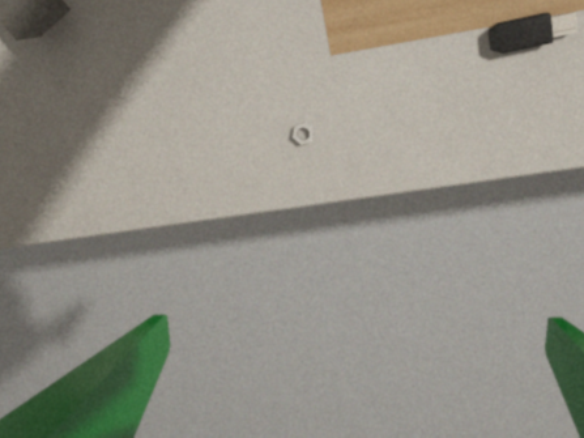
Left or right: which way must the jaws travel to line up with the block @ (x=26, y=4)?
left

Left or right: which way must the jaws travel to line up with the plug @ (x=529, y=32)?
right

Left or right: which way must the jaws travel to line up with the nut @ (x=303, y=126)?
left

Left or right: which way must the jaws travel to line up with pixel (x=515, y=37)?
right

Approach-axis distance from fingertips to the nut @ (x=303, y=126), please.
28.3 cm

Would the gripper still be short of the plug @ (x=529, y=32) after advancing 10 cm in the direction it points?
yes

